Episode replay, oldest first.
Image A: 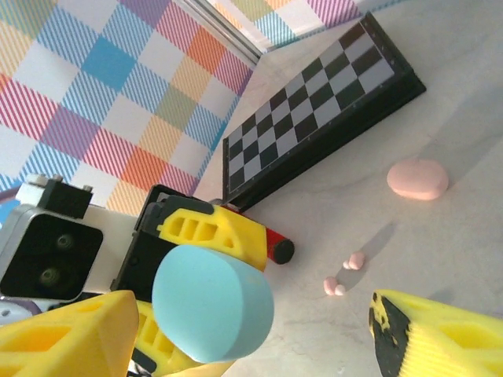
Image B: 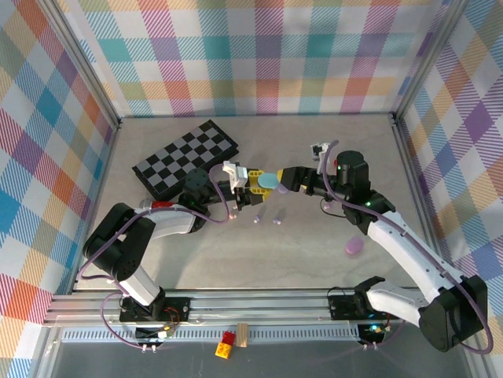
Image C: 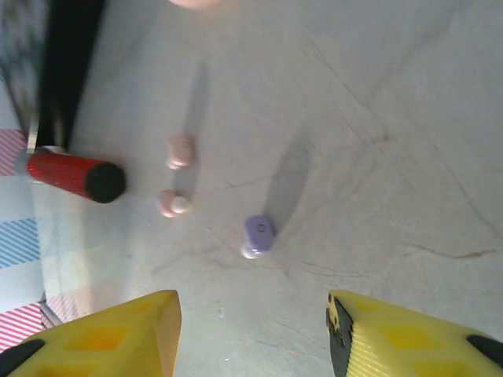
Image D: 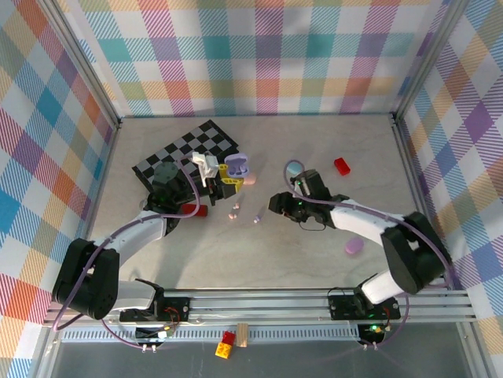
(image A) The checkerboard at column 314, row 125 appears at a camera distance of 18 inches.
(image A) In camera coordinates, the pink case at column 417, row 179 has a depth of 13 inches.
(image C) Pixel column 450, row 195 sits 4 inches from the camera.
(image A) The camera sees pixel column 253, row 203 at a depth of 22 inches.
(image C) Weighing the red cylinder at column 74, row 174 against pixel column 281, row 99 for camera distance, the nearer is pixel column 281, row 99.
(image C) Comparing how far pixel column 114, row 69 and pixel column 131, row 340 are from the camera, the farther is pixel column 114, row 69.
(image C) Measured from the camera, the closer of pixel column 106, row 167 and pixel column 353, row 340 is pixel column 353, row 340.
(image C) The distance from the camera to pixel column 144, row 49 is 10 inches.
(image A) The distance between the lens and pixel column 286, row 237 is 18 inches.
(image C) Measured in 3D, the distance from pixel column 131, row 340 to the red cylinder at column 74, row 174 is 11 inches.
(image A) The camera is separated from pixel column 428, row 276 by 12 inches.
